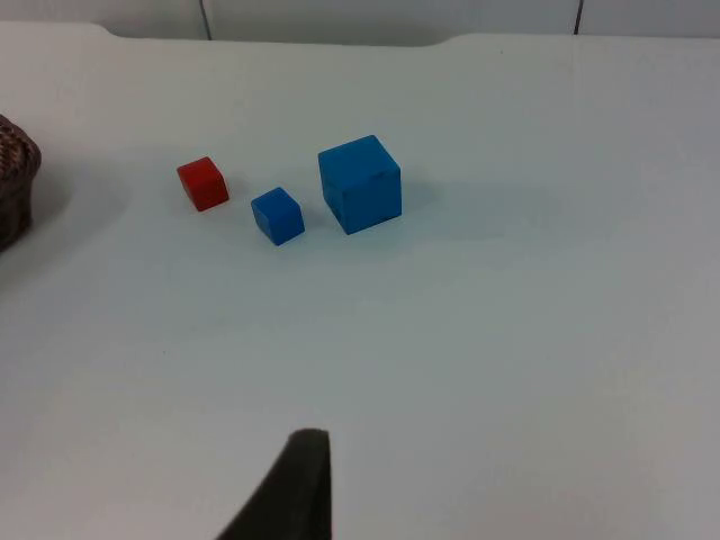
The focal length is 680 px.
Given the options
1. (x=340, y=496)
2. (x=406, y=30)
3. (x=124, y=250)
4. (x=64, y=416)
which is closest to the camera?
(x=340, y=496)

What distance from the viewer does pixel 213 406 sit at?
45.1 cm

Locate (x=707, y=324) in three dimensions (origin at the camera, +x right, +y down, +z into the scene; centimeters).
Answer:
(23.5, 2.4, 46.8)

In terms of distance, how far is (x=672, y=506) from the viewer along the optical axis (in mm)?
388

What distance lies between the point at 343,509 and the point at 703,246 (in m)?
0.330

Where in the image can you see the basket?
[14,181]

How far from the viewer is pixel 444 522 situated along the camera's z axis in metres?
0.391

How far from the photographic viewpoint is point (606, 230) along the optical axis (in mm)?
532

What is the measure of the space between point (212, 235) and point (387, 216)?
0.469ft

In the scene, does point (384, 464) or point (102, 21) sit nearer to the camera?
point (384, 464)

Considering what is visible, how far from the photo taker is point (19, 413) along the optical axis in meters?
0.457

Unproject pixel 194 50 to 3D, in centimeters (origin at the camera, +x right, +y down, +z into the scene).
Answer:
(-17.6, -25.7, 74.0)

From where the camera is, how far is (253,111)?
66.3 cm

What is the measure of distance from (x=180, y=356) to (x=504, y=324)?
0.227 m

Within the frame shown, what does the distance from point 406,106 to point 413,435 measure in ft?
1.143

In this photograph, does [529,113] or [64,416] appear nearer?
[64,416]

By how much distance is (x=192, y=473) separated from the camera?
1.382 ft

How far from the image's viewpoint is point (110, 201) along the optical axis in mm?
590
